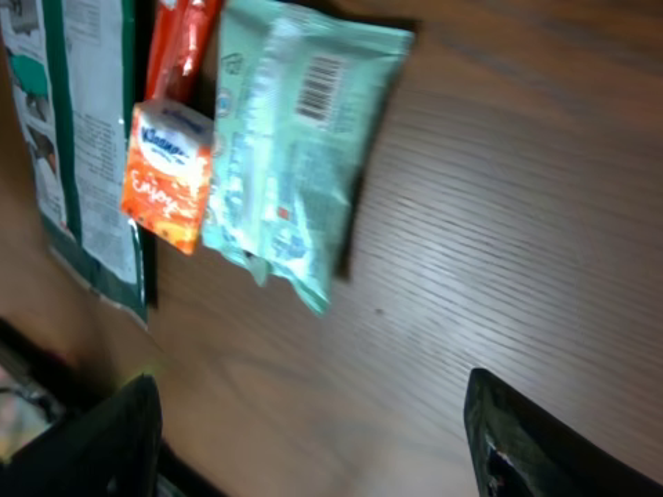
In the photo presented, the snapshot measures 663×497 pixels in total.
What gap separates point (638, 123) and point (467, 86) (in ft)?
0.187

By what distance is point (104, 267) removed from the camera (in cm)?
32.9

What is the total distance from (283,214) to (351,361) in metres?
0.100

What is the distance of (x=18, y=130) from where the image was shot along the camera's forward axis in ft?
1.130

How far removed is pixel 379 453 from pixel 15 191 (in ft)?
1.234

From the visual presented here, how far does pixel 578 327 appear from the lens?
18.7 centimetres

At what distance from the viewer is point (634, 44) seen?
0.473ft

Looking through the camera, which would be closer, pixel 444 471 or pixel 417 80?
pixel 417 80

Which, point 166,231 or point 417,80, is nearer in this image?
point 417,80

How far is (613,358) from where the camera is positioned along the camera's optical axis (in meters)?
0.185

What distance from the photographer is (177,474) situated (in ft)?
1.428

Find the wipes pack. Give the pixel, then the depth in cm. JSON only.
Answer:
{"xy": [297, 152], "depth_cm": 19.0}

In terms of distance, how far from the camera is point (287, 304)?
266 mm

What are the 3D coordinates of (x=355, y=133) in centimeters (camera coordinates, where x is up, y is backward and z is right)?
(4.8, -18.5, 1.0)

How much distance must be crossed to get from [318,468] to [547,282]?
0.214 m

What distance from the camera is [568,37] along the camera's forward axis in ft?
0.496

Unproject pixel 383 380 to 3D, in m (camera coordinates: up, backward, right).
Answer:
(-0.073, -0.251, 0.028)

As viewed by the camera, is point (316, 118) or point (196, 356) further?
point (196, 356)
